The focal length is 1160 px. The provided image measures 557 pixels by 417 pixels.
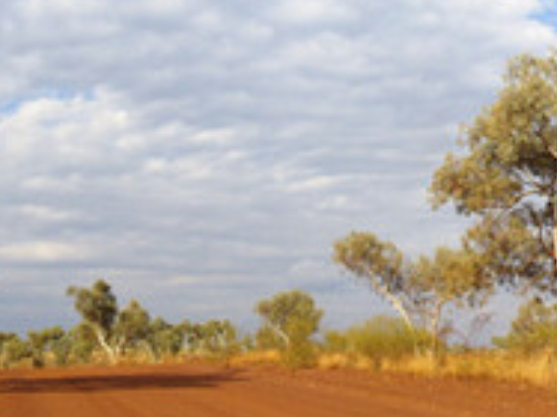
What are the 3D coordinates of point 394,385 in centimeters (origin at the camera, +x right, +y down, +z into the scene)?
(212, 331, 2188)

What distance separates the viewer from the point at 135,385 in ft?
73.1

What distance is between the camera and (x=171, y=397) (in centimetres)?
1827

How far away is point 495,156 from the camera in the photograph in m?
23.5

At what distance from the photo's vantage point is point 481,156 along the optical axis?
77.5 feet

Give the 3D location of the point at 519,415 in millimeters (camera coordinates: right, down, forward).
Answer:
(3156, 2739, 15628)

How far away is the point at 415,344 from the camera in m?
28.1

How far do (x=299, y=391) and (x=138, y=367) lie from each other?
45.3 ft

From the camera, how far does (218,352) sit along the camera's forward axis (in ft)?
134

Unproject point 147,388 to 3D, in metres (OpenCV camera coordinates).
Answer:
(-2.43, 3.28, 21.04)

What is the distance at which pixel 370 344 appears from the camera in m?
28.4

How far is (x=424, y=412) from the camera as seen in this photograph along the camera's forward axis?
52.4 ft

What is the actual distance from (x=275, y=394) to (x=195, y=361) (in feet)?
63.1

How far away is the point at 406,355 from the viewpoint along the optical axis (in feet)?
90.3
